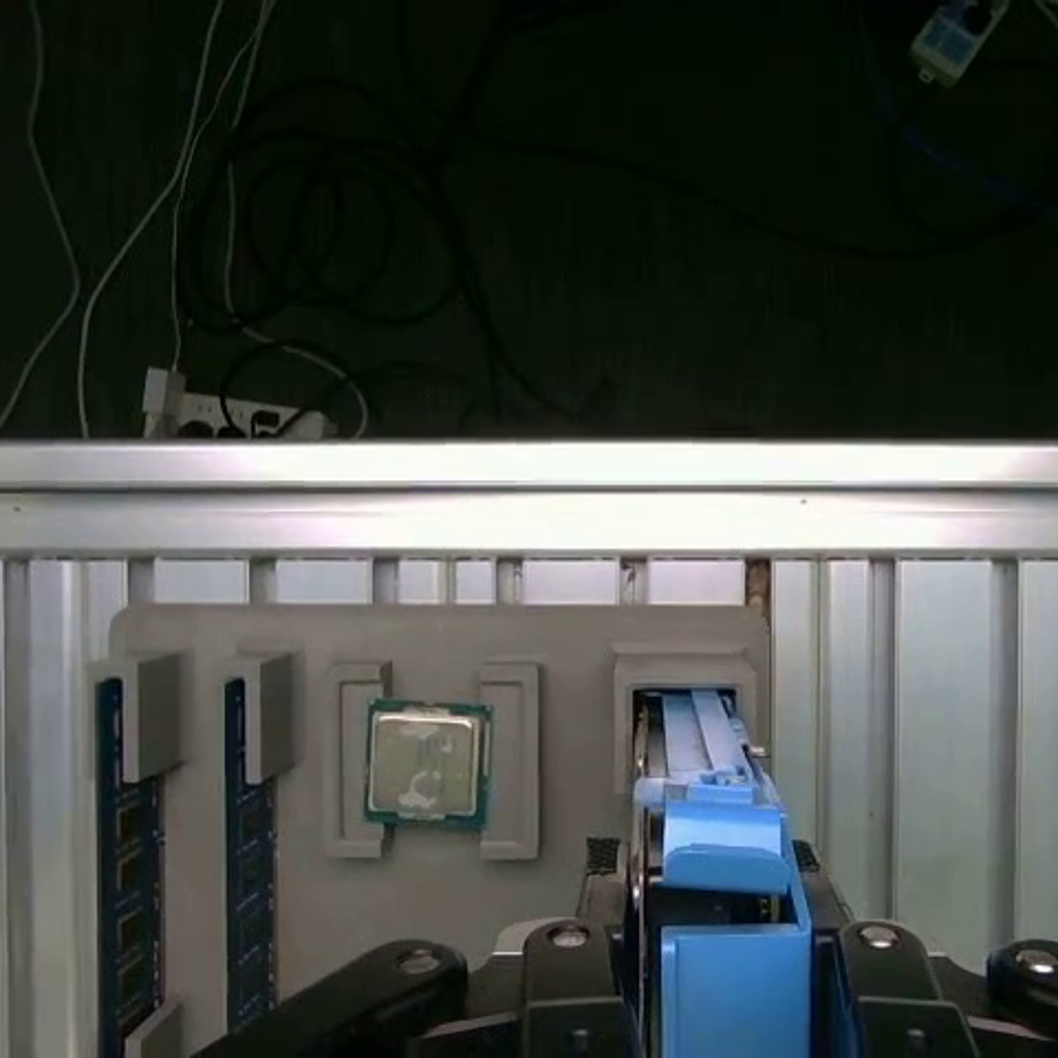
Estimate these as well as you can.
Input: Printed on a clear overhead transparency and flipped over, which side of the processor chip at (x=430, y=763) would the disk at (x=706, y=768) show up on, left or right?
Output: left
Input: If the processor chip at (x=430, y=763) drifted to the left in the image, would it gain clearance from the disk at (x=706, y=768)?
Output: yes
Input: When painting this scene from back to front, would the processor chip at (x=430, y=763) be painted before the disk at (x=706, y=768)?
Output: yes
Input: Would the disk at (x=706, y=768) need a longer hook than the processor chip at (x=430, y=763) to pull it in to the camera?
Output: no
